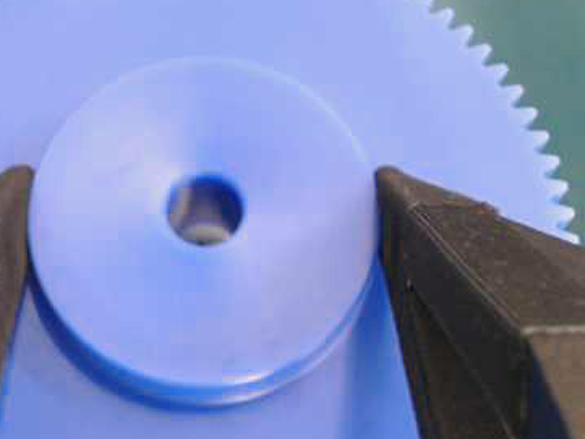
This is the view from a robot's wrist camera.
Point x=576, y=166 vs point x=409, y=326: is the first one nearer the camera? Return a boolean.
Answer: False
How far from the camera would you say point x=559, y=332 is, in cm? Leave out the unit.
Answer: 10
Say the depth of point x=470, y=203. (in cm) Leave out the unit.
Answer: 14
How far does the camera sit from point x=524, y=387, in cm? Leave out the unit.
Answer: 10
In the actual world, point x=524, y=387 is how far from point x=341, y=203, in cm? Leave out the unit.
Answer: 7
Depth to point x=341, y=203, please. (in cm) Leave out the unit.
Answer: 16
